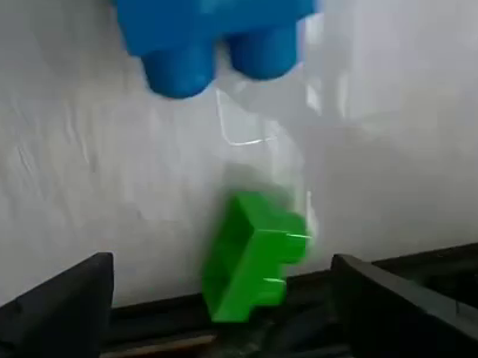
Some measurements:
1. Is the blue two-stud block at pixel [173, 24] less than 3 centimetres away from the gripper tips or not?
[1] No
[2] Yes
[1]
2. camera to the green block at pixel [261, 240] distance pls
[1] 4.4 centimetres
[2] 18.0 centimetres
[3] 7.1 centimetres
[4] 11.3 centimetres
[2]
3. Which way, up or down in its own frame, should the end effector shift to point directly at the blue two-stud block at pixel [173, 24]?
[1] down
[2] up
[2]
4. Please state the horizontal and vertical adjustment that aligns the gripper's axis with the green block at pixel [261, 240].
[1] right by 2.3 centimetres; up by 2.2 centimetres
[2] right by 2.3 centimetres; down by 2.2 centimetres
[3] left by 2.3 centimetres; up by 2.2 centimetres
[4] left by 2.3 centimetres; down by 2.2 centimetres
[2]
